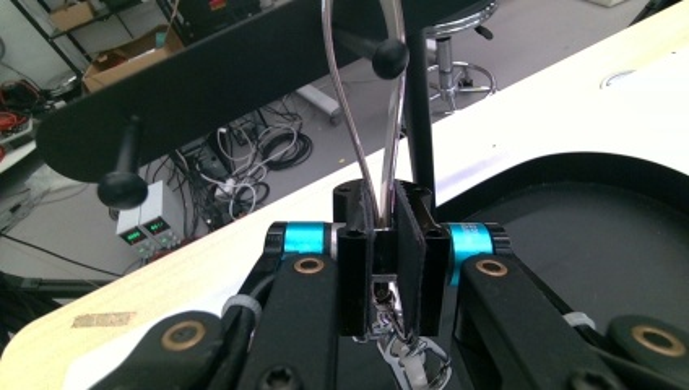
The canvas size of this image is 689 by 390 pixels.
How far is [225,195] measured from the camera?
1.481 m

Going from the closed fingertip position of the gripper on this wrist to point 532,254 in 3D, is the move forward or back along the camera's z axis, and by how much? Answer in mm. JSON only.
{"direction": "forward", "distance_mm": 121}

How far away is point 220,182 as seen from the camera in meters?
1.498

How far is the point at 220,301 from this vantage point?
29.2 centimetres

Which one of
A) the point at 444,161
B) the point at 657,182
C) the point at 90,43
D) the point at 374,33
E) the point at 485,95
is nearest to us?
the point at 374,33

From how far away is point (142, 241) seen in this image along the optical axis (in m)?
1.299

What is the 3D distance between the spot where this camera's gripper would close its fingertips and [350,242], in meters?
0.036

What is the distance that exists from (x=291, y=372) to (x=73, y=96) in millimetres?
2920

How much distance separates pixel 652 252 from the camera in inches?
8.46

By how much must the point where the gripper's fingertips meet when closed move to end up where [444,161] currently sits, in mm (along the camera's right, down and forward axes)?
(87, -40, 228)

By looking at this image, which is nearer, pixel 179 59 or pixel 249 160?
pixel 179 59

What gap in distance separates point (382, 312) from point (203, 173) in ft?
5.076

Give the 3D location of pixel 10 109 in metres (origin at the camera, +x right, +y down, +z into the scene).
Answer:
(-2.012, -0.515, 2.111)

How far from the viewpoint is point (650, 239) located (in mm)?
220

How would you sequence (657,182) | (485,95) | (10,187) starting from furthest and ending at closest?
(10,187) → (485,95) → (657,182)

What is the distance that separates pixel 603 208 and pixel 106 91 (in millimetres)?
286

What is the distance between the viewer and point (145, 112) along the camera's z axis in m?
0.102

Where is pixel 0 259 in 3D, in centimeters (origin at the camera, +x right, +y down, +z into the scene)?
(-162.8, 30.3, 166.1)

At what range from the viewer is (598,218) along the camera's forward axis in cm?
23.8

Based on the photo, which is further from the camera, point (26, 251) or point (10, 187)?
point (10, 187)

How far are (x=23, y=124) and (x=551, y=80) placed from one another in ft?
8.793

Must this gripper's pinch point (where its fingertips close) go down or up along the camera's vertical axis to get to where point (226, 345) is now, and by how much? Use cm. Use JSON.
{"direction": "down", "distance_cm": 1.7}

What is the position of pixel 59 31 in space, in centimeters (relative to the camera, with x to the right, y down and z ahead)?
(-177.7, -101.8, 218.0)

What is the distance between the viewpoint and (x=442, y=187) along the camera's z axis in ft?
0.974

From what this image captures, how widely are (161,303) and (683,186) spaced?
0.399 meters

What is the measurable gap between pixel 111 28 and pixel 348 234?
3043 millimetres

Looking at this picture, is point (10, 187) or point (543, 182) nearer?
point (543, 182)
